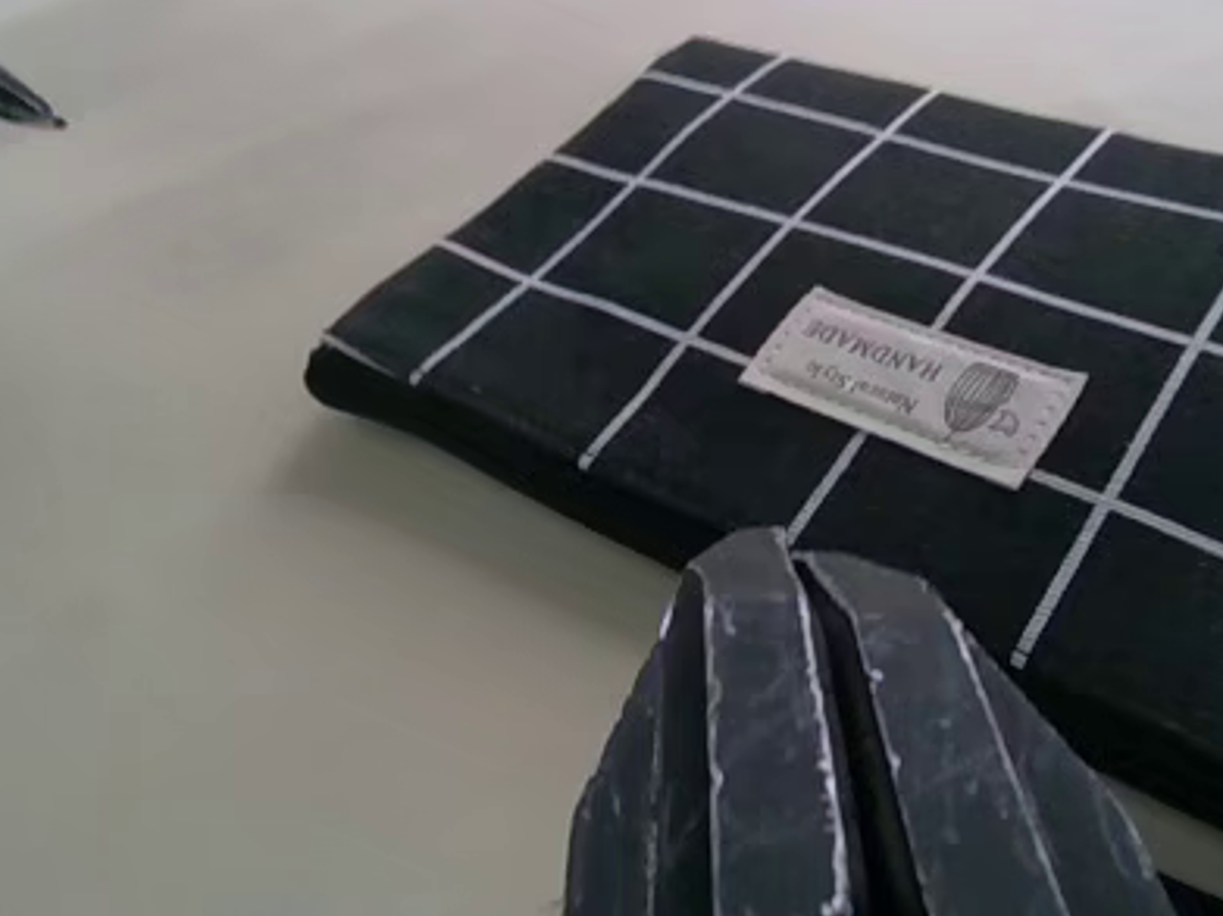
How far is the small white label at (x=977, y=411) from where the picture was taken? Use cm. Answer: Approximately 19.9cm
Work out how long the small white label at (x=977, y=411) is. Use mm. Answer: Approximately 52mm
